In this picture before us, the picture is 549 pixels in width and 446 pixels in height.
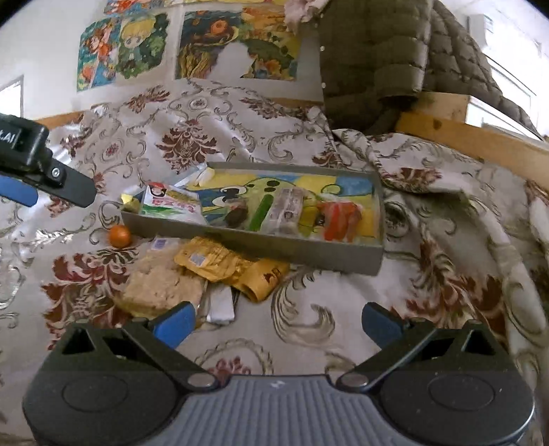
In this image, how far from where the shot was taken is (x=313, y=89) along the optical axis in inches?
41.67

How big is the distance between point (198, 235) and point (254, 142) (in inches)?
15.18

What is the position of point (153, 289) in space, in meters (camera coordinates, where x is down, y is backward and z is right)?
(0.057, -0.208, -0.108)

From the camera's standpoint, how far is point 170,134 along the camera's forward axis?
1.940 ft

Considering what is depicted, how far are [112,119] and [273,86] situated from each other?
69.6cm

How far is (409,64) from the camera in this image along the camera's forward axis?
493mm

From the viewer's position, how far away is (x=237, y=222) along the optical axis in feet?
1.147

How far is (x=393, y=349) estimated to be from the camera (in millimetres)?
64

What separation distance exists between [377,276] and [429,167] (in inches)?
11.14

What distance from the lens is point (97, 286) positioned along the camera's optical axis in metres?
0.220

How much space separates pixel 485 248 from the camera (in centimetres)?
19.6

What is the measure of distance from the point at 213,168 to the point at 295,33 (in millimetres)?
783

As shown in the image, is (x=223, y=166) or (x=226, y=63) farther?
(x=226, y=63)

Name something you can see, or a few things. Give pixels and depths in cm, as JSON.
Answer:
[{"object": "grey tray", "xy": [275, 245], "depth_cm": 26.7}, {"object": "quilted dark green jacket", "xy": [374, 56], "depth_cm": 60.2}, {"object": "silver bar", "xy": [221, 308], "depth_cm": 21.1}, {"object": "wooden rail", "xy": [480, 141], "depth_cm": 34.1}, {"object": "gold pouch", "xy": [212, 260], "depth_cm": 24.7}, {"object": "small orange fruit", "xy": [120, 236], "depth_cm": 31.3}]

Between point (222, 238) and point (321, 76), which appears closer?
point (222, 238)

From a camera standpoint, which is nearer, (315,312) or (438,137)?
(315,312)

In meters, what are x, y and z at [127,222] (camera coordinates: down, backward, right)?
(-0.004, -0.336, -0.213)

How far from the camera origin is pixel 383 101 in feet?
2.020
